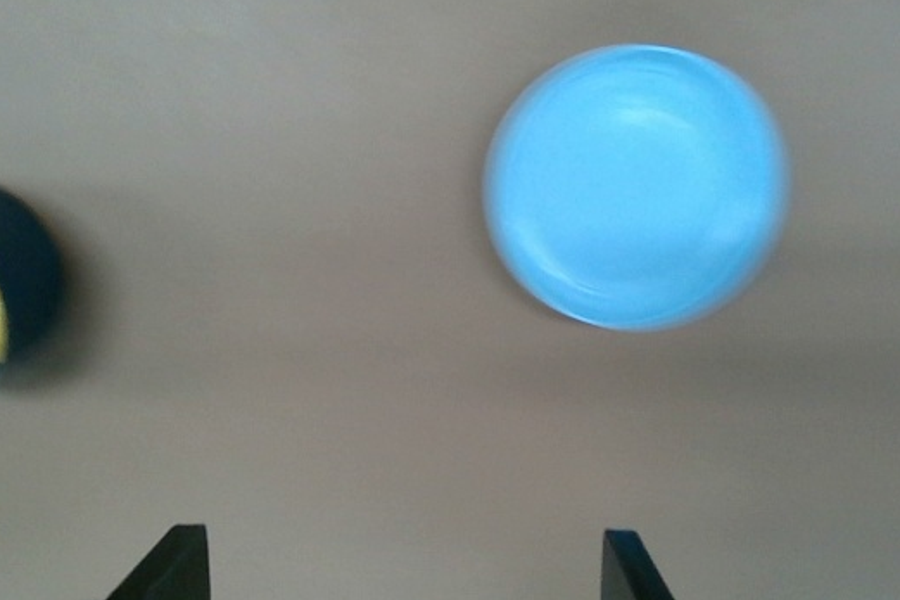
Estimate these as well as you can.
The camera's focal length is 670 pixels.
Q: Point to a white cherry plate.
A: The camera can't see the white cherry plate from here.
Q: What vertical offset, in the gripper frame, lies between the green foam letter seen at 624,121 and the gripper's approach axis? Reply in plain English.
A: No green foam letter in view, so I can't say.
